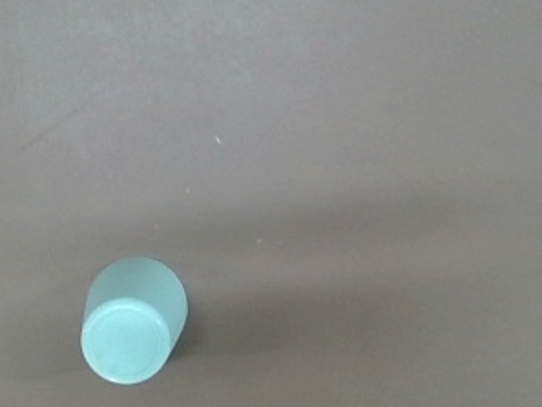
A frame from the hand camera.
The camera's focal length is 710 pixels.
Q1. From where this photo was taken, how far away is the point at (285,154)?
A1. 51.7 cm.

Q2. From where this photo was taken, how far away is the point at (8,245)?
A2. 50.5 cm.

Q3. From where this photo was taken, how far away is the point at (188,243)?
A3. 51.8 cm.

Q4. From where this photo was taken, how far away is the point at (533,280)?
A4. 54.8 cm.

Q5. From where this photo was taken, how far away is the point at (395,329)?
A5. 54.2 cm.

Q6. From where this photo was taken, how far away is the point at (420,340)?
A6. 54.6 cm.

